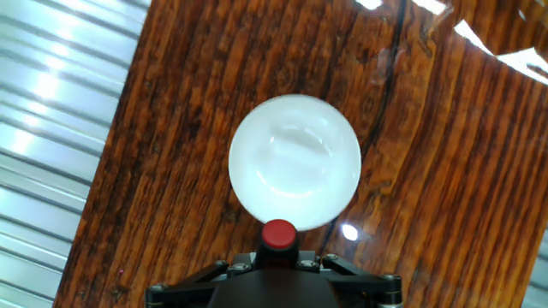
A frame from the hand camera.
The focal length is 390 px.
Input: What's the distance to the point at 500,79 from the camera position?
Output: Roughly 53.8 centimeters.
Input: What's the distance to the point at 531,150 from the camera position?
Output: Roughly 54.1 centimeters.
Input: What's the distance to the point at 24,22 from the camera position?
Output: Roughly 50.5 centimeters.
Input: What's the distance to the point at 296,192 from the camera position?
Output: Roughly 51.2 centimeters.
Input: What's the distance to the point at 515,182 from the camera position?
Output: Roughly 54.0 centimeters.
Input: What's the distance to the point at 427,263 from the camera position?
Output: Roughly 53.5 centimeters.
